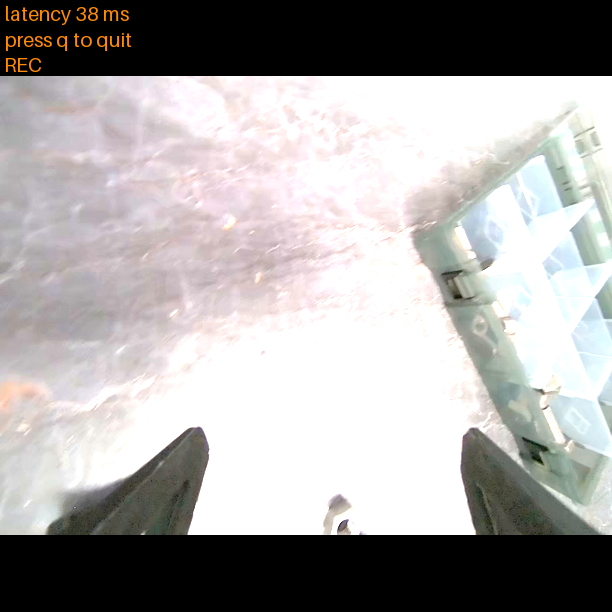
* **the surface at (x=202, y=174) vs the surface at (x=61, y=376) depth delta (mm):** 24
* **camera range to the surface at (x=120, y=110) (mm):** 167
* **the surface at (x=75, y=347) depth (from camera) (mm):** 158
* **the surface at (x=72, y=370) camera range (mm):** 157
